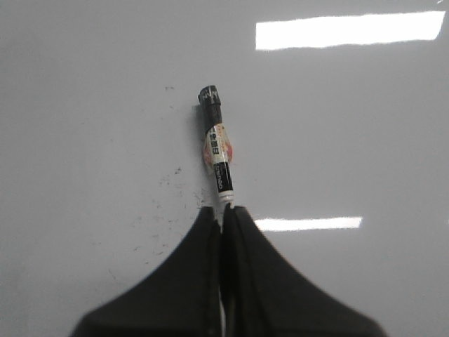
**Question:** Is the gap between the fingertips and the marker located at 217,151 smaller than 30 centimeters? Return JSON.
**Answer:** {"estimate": true}

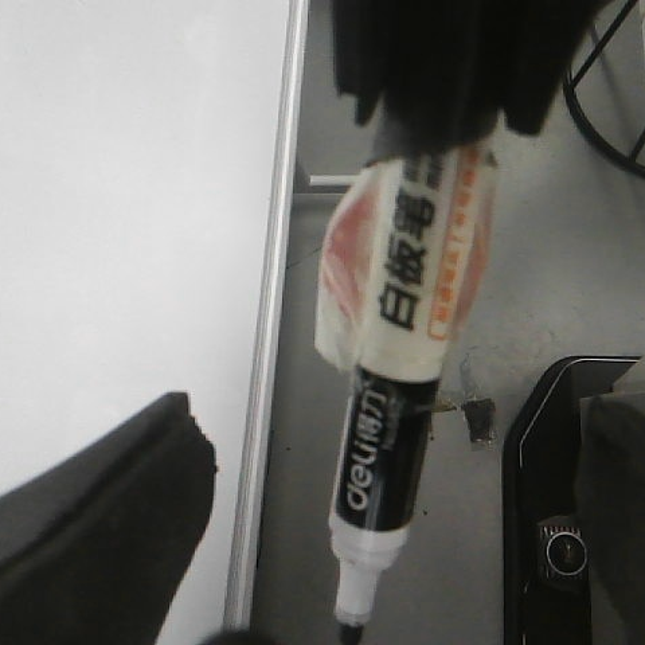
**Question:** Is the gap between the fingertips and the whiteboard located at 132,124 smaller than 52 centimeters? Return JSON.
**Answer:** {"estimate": true}

